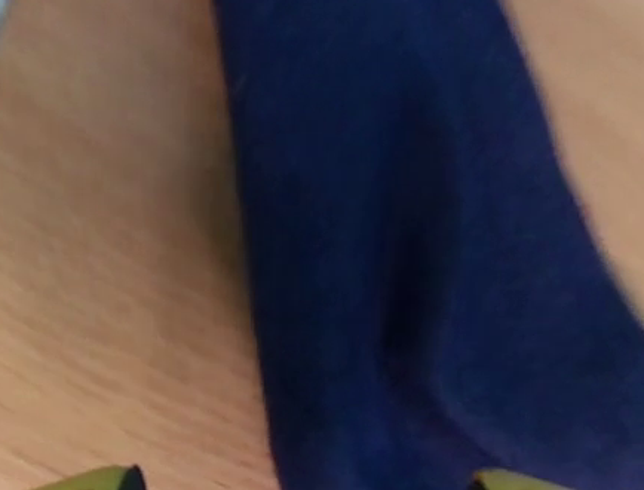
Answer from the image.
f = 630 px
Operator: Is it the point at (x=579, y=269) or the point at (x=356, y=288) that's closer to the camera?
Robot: the point at (x=356, y=288)
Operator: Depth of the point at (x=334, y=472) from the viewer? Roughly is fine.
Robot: 144 mm
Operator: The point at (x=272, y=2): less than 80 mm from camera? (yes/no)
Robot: no
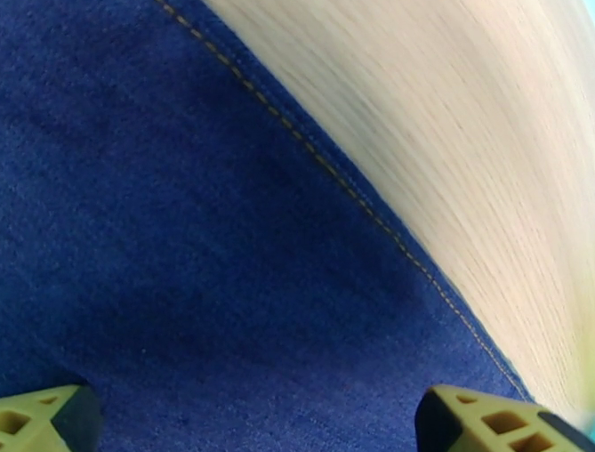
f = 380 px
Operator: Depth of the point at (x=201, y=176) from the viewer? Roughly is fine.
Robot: 94 mm
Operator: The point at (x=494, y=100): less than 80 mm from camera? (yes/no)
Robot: no
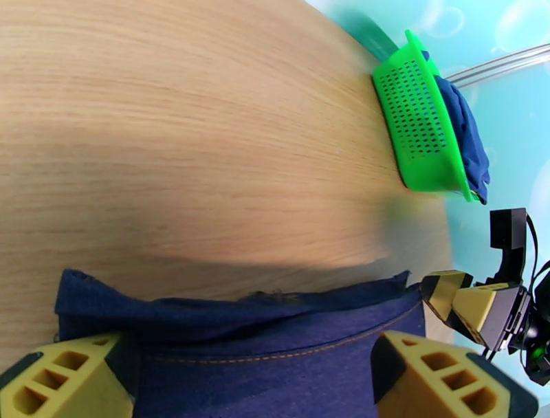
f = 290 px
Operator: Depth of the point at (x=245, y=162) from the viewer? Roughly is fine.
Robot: 174 mm
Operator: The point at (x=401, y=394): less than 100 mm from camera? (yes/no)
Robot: yes
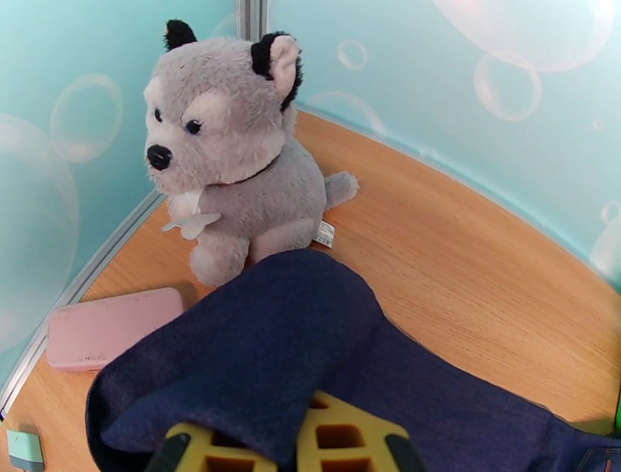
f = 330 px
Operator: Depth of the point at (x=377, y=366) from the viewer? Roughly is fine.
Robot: 276 mm
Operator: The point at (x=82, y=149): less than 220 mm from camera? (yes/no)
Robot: no
